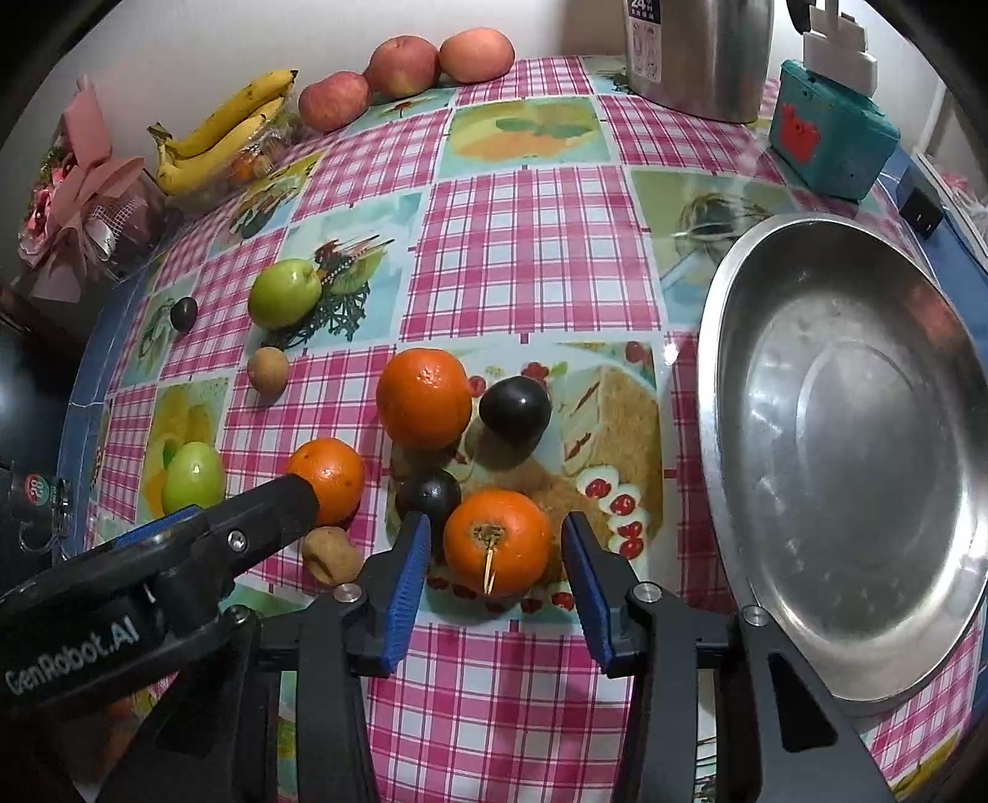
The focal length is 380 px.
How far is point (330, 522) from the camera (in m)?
0.139
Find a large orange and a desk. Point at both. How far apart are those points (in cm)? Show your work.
Large orange: pixel (422, 397), depth ≈ 12.8 cm
Desk: pixel (526, 248), depth ≈ 17.6 cm
Difference across the image ≈ 8.9 cm
Depth difference = 17.6 − 12.8 = 4.8 cm
Distance = √(difference across the image² + depth difference²) = √(8.9² + 4.8²) = 10.1 cm
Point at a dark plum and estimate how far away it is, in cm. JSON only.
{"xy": [428, 492], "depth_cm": 13.2}
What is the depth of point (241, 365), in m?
0.203
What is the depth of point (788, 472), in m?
0.120
